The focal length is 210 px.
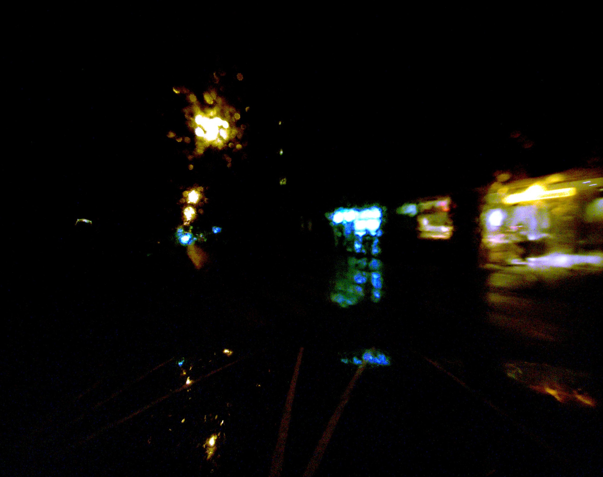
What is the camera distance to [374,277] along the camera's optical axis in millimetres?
8190

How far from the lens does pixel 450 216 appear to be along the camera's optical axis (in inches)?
357

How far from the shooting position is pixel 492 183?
309 inches

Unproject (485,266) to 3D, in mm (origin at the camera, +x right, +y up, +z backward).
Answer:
(7281, -1033, -8438)

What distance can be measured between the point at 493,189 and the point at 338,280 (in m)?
5.92

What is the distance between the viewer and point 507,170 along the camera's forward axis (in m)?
7.51

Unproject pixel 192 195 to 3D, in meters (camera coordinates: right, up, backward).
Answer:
(-19.19, 7.86, -36.92)

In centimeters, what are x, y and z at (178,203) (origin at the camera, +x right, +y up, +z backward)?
(-601, 177, -1021)

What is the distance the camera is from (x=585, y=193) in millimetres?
11469

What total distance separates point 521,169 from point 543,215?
12018mm

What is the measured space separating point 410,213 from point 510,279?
6.34 meters

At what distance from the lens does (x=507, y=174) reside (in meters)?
7.53

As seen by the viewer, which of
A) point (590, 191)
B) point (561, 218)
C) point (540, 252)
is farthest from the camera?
point (561, 218)

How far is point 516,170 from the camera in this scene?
730 cm

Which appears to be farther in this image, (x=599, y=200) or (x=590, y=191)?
(x=590, y=191)

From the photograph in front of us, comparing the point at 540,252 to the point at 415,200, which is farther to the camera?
the point at 540,252

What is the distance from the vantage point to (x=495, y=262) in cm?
863

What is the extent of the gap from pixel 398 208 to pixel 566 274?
6247mm

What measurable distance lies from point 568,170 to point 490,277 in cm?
378

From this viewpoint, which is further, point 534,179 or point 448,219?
point 448,219

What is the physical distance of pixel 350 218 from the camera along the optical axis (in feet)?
45.5

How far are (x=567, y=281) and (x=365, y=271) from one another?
609 cm

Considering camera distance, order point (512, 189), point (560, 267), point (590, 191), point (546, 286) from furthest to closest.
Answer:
1. point (590, 191)
2. point (560, 267)
3. point (512, 189)
4. point (546, 286)
